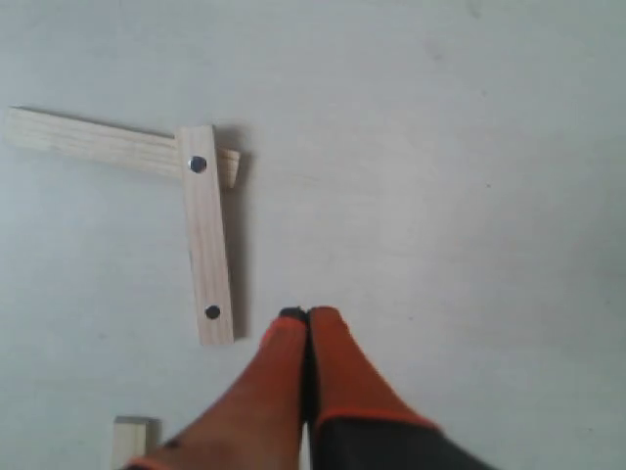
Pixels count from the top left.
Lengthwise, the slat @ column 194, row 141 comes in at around 10.7 cm.
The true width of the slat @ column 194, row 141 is 1.7 cm.
